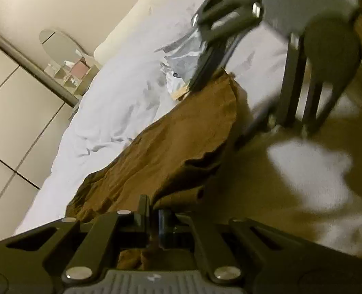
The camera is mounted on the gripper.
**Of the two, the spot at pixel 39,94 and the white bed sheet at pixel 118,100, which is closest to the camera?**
white bed sheet at pixel 118,100

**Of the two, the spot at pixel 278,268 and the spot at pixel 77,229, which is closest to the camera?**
spot at pixel 278,268

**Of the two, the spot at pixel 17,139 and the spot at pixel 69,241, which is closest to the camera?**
spot at pixel 69,241

